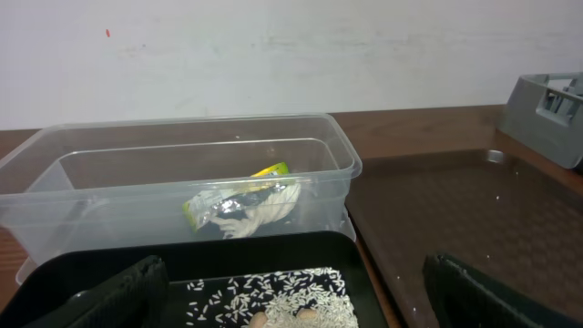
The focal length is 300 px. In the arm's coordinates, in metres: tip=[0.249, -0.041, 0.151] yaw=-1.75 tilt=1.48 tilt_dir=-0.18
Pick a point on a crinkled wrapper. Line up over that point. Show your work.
Crinkled wrapper: pixel (239, 209)
Going straight down, the gripper lands: below the image
Offset right in the image ≈ -0.045 m
Offset up in the image ≈ 0.134 m
Image right, in the arm's axes = (cos(yaw), sin(yaw)) = (cos(-1.75), sin(-1.75)) = (-0.178, -0.984)
Image up, in the arm's axes = (-sin(yaw), cos(yaw)) = (0.984, -0.178)
Move = offset right × image right + offset up × image up = -0.045 × (-0.178, -0.984) + 0.134 × (0.984, -0.178) = (0.140, 0.020) m
Target = tip + move = (0.249, -0.041) + (0.140, 0.020) = (0.389, -0.021) m
Length of the move = √(0.140² + 0.020²) = 0.141 m
Lined up before the move (within 0.02 m)? 0.141 ≥ 0.02, so no
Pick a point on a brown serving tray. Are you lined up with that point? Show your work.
Brown serving tray: pixel (455, 223)
Going straight down, the gripper lands: below the image
Offset right in the image ≈ 0.192 m
Offset up in the image ≈ 0.192 m
Image right, in the arm's axes = (cos(yaw), sin(yaw)) = (cos(-1.75), sin(-1.75)) = (-0.178, -0.984)
Image up, in the arm's axes = (-sin(yaw), cos(yaw)) = (0.984, -0.178)
Move = offset right × image right + offset up × image up = 0.192 × (-0.178, -0.984) + 0.192 × (0.984, -0.178) = (0.155, -0.223) m
Target = tip + move = (0.249, -0.041) + (0.155, -0.223) = (0.404, -0.264) m
Length of the move = √(0.155² + (-0.223)²) = 0.272 m
Lined up (within 0.02 m)? 0.272 ≥ 0.02, so no
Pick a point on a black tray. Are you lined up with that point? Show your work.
Black tray: pixel (197, 267)
Going straight down, the gripper lands: below the image
Offset right in the image ≈ -0.081 m
Offset up in the image ≈ 0.113 m
Image right, in the arm's axes = (cos(yaw), sin(yaw)) = (cos(-1.75), sin(-1.75)) = (-0.178, -0.984)
Image up, in the arm's axes = (-sin(yaw), cos(yaw)) = (0.984, -0.178)
Move = offset right × image right + offset up × image up = -0.081 × (-0.178, -0.984) + 0.113 × (0.984, -0.178) = (0.126, 0.060) m
Target = tip + move = (0.249, -0.041) + (0.126, 0.060) = (0.375, 0.019) m
Length of the move = √(0.126² + 0.060²) = 0.140 m
Lined up (within 0.02 m)? 0.140 ≥ 0.02, so no
